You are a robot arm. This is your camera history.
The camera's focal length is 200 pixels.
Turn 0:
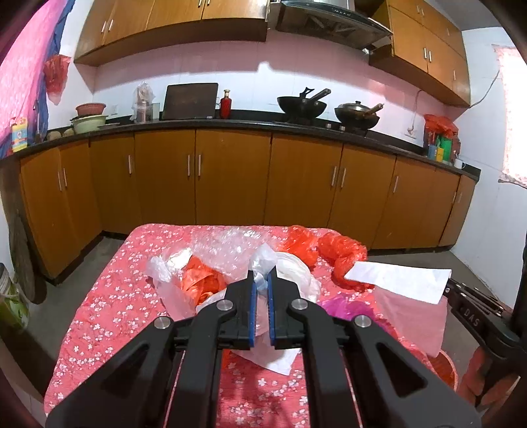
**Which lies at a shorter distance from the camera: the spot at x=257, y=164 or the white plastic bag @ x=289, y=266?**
The white plastic bag @ x=289, y=266.

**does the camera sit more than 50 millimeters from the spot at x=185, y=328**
Yep.

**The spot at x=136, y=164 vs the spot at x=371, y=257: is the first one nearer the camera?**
Yep.

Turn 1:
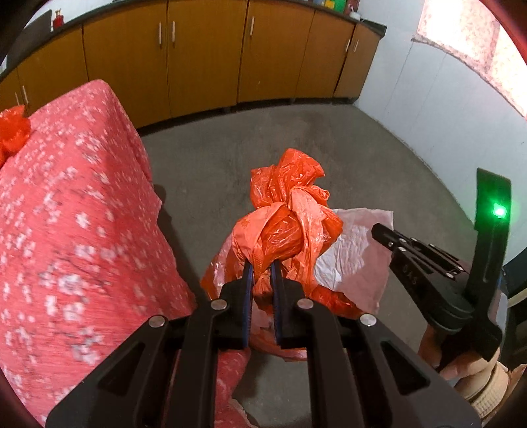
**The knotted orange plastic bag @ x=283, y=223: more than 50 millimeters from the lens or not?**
Yep.

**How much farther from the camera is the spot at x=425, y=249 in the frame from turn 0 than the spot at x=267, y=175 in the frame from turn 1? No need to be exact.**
1200 millimeters.

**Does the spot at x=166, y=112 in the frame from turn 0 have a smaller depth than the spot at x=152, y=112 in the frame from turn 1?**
Nope.

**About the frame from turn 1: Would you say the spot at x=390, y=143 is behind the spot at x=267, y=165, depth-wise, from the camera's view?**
Yep.

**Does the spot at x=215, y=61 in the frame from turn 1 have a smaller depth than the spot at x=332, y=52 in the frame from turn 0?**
Yep.

